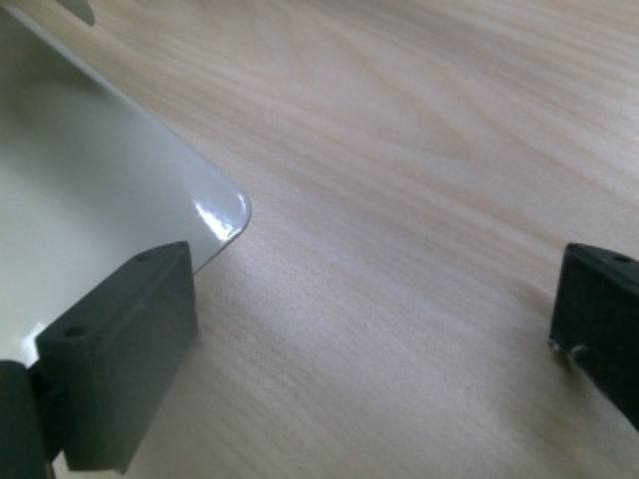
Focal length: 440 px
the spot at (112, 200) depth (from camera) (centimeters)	12.1
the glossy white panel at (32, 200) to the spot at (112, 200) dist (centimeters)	2.2
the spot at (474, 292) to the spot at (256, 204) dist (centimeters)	6.1
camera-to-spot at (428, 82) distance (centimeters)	13.9
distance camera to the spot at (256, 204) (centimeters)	11.9
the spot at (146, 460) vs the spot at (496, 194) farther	spot at (496, 194)
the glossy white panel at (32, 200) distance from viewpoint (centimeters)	12.2
